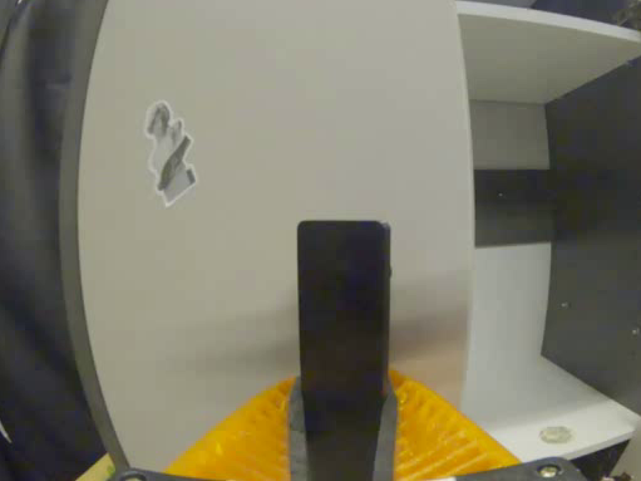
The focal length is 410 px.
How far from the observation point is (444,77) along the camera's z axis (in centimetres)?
15.4

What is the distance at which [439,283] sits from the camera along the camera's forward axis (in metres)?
0.158

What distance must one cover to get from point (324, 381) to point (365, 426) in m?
0.026

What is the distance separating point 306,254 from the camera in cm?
12.5

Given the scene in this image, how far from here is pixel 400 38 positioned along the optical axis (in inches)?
6.03

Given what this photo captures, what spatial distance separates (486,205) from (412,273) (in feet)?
1.075

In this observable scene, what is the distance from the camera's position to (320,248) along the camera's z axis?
0.125 meters

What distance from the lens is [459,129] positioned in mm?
151

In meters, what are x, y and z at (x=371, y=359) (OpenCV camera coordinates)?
(0.017, 0.045, 0.128)

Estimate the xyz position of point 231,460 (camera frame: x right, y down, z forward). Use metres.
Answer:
(-0.023, 0.066, 0.090)

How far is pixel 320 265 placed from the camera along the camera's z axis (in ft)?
0.410

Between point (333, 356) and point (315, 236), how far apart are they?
4.5 cm

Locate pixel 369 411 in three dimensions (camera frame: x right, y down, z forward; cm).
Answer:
(1.7, 7.0, 13.1)

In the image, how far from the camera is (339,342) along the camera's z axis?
0.127m

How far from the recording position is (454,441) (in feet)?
0.303
